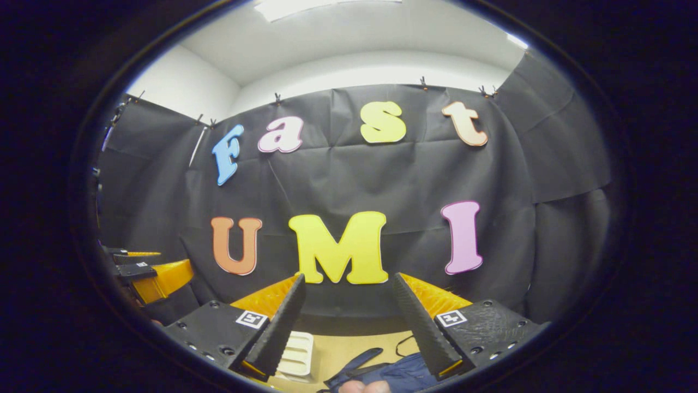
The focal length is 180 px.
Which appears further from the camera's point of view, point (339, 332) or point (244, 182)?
point (244, 182)

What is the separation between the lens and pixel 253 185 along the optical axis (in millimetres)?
703

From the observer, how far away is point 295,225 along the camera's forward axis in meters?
0.665

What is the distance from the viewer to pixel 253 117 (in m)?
0.759

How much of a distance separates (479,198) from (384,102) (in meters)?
0.631

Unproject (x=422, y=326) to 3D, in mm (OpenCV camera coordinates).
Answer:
(40, 68, 71)

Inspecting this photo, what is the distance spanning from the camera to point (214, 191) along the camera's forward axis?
0.654 metres

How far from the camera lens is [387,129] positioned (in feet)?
2.152

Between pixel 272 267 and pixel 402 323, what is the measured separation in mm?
584

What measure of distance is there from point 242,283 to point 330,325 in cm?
41.1

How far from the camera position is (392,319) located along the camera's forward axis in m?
0.563

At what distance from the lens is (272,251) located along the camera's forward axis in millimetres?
667

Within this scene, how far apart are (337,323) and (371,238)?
0.415 meters

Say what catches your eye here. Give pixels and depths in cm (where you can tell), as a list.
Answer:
- blue schoolbag [401, 374]
- table [349, 345]: 57.8 cm

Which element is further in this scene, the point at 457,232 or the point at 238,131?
the point at 238,131

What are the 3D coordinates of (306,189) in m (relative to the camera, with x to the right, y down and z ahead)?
(-0.151, -0.106, 0.671)

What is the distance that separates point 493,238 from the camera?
0.539 metres

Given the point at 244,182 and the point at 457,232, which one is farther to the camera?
the point at 244,182
